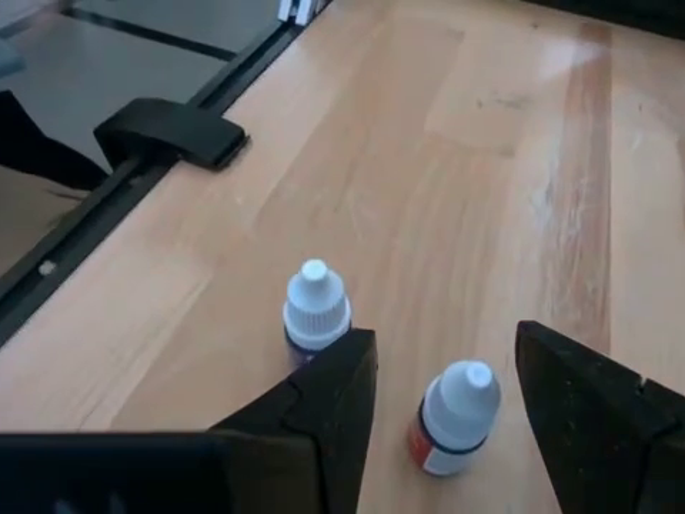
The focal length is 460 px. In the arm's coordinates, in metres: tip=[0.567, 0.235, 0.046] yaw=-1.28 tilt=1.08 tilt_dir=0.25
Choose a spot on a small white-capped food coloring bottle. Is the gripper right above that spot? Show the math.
Small white-capped food coloring bottle: pixel (453, 414)
Spot straight below the gripper: (427, 411)
Gap right in the picture ≈ 0.000 m
Gap up in the picture ≈ -0.016 m
Picture right, in the arm's axes = (cos(yaw), sin(yaw)) = (cos(-1.28), sin(-1.28)) = (0.287, -0.958)
Picture up, in the arm's axes = (-sin(yaw), cos(yaw)) = (0.958, 0.287)
Move = gap right × picture right + gap up × picture up = 0.000 × (0.287, -0.958) + (-0.016) × (0.958, 0.287) = (-0.015, -0.005) m
Goal = tip + move = (0.567, 0.235) + (-0.015, -0.005) = (0.552, 0.230) m
Length of the move = √((-0.015)² + (-0.005)²) = 0.016 m
Lined up (within 0.02 m)? 0.016 < 0.02, so yes
